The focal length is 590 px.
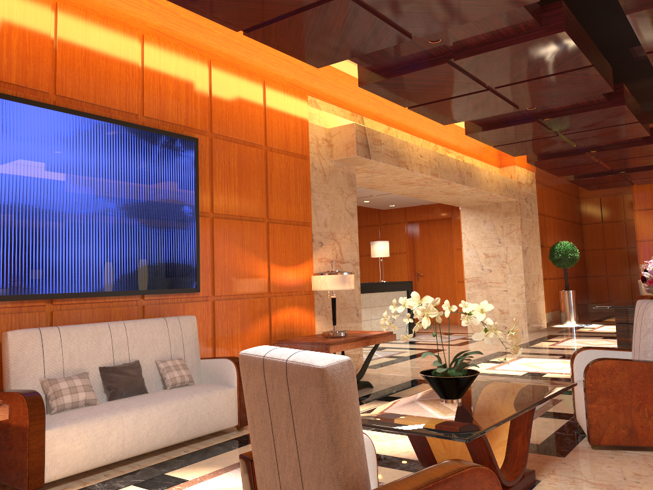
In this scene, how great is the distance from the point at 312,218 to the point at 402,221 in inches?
337

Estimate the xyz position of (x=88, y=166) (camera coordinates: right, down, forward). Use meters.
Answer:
(-1.87, -0.61, 4.60)

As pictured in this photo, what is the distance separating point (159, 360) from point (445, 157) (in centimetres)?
617

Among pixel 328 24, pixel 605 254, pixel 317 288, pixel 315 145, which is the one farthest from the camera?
pixel 605 254

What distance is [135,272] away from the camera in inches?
193

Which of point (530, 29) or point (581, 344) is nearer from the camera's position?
point (530, 29)

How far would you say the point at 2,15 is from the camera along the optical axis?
4179mm

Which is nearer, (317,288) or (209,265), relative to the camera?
(209,265)

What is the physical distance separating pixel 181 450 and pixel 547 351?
6503 mm

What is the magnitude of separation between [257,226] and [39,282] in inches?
94.7

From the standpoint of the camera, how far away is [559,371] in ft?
23.6

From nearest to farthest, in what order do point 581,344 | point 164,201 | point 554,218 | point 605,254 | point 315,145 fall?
point 164,201 < point 315,145 < point 581,344 < point 554,218 < point 605,254

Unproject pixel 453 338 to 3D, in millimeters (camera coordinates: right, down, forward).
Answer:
(2463, 1821, 11465)

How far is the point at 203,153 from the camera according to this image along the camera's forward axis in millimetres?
5653

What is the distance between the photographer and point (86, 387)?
159 inches

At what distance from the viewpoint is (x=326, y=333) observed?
6096mm

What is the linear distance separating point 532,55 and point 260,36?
2.64m

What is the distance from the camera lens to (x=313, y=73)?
7.24m

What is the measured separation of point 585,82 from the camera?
6.43m

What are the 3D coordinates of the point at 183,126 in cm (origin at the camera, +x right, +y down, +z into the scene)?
(-135, -112, 549)

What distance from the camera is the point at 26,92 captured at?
14.1 feet

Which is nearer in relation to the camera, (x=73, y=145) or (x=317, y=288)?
(x=73, y=145)

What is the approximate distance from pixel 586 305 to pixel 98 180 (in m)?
16.4
